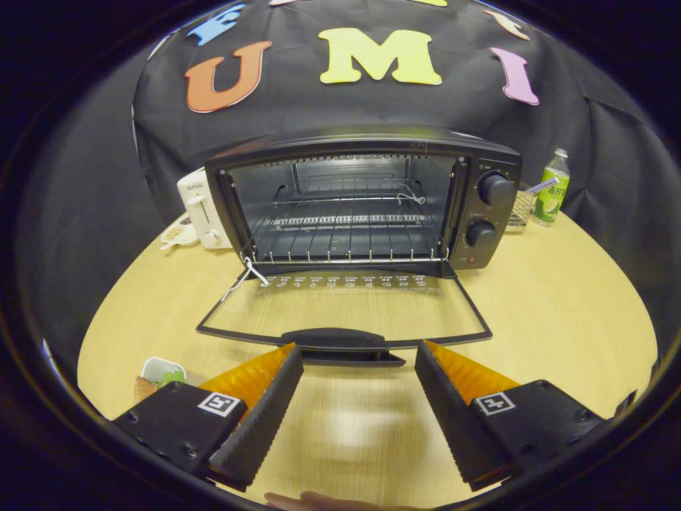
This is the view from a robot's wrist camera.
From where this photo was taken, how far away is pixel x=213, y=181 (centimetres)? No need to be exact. 22 cm
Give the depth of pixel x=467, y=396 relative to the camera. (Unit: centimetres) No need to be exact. 7 cm
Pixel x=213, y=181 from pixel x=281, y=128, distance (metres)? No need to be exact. 0.46 m
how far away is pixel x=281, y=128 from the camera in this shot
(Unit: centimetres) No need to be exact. 54 cm
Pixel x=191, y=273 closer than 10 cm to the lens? No
